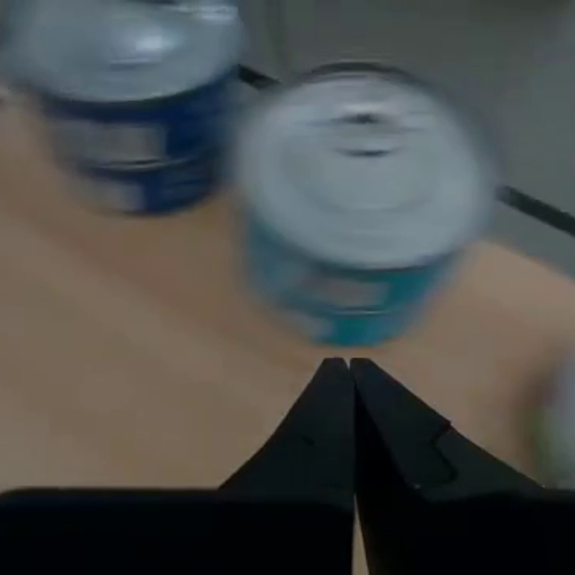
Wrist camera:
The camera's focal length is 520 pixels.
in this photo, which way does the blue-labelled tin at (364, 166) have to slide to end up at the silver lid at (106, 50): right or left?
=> left
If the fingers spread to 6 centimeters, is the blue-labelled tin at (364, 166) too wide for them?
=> Yes
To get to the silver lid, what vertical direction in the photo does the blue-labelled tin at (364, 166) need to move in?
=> up
